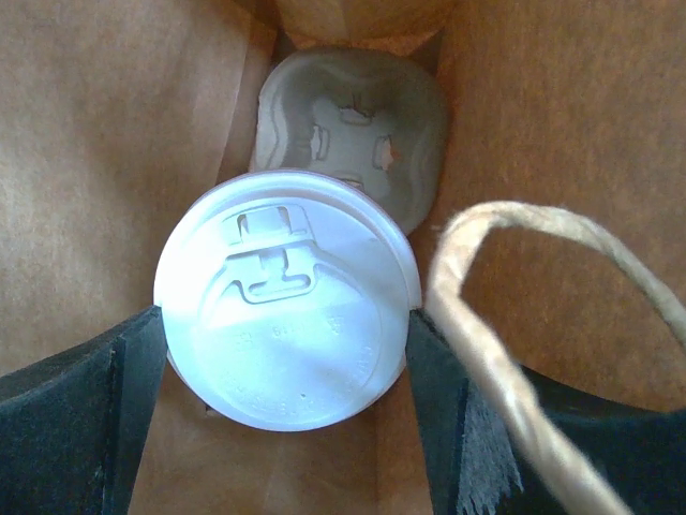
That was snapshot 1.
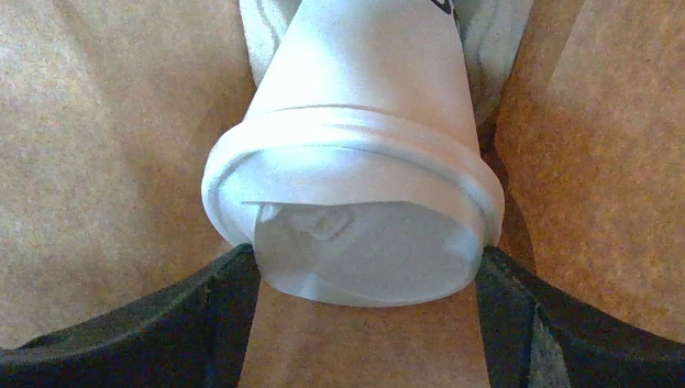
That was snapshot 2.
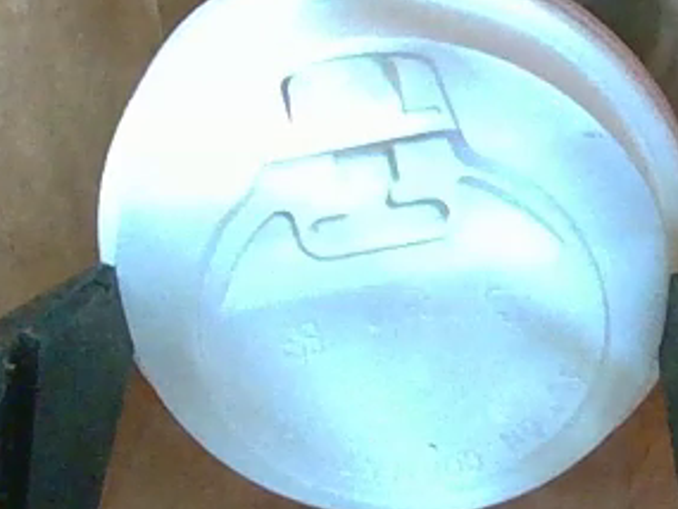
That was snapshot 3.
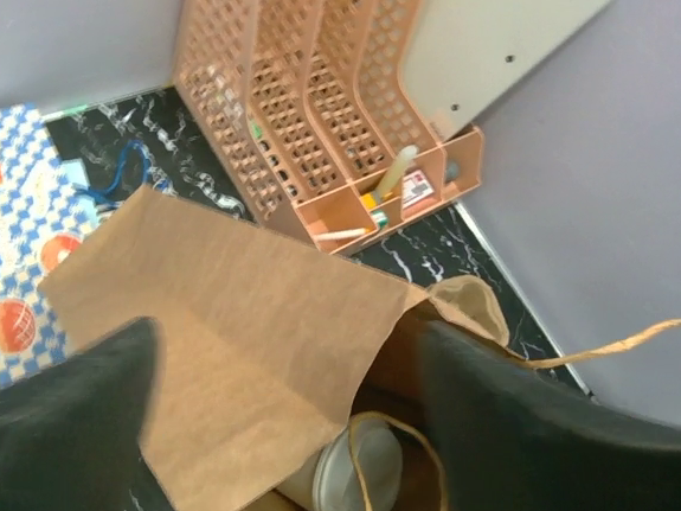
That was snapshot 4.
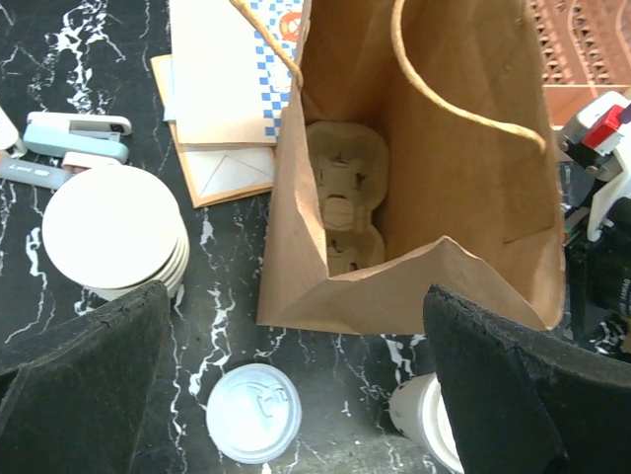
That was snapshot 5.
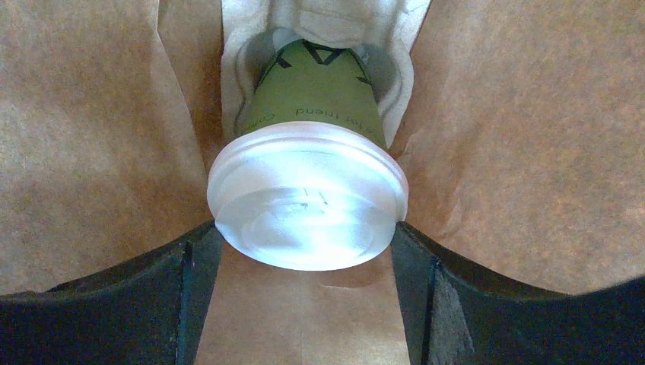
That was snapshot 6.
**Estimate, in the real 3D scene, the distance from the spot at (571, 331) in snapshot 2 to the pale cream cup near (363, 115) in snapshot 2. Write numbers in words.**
Seven centimetres.

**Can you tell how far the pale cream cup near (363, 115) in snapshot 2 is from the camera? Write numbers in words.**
Twelve centimetres.

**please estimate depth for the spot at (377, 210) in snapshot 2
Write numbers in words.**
Thirteen centimetres.

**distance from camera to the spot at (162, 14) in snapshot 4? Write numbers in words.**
Fifty-six centimetres.

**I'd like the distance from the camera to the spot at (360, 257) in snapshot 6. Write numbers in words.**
Fifteen centimetres.

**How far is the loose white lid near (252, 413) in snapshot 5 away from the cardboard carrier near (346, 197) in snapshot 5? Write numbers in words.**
Twenty-six centimetres.

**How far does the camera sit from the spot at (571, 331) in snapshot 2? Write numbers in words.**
Eight centimetres.

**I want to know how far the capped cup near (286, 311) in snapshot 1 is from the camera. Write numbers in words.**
Fourteen centimetres.

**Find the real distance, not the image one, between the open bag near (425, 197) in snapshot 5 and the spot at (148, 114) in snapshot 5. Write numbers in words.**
Thirty-five centimetres.

